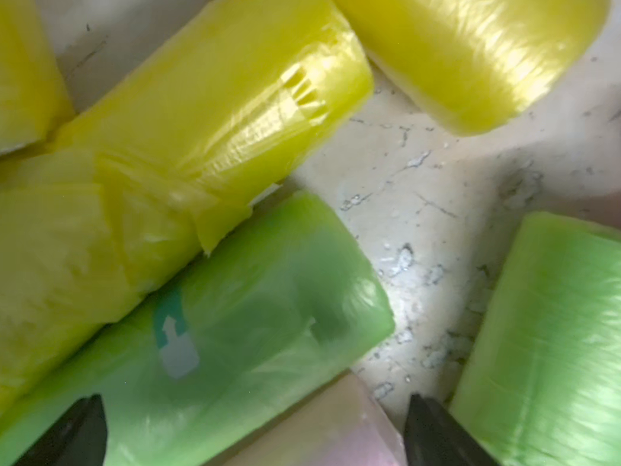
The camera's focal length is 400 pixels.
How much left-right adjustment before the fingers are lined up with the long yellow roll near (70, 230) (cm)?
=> left by 4.7 cm
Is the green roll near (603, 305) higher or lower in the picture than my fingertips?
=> higher
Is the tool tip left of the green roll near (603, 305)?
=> yes
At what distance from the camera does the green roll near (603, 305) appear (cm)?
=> ~10.6 cm
